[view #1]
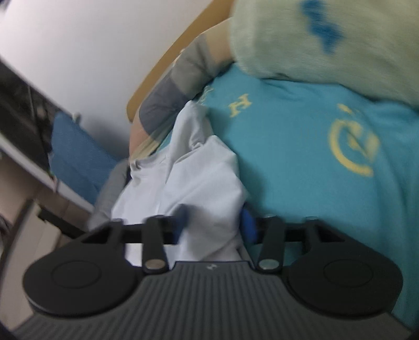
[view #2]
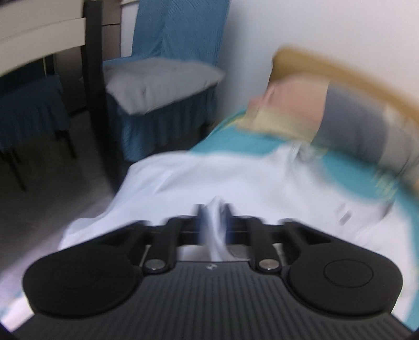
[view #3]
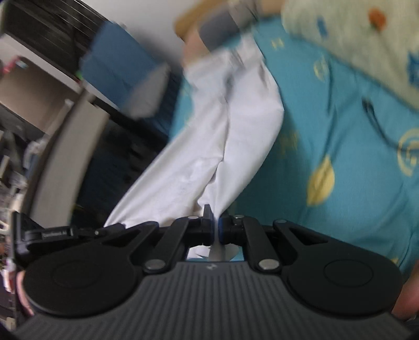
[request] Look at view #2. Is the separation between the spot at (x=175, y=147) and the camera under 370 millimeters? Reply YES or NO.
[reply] NO.
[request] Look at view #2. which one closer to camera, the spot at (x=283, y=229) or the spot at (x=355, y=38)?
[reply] spot at (x=283, y=229)
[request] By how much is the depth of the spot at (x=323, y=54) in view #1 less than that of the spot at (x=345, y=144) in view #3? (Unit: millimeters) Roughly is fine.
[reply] 122
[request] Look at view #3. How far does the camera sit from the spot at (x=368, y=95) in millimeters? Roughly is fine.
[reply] 248
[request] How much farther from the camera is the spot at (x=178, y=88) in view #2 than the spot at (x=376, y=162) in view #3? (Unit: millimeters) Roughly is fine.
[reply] 412
